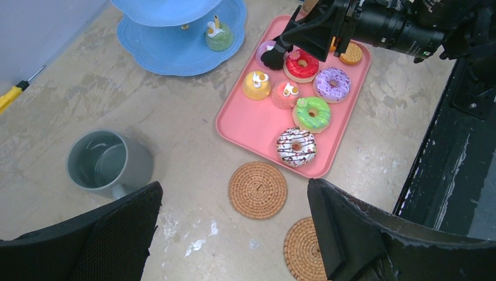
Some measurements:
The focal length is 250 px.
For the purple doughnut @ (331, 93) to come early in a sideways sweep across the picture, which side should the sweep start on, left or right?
right
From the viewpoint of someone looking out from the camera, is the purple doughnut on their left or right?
right
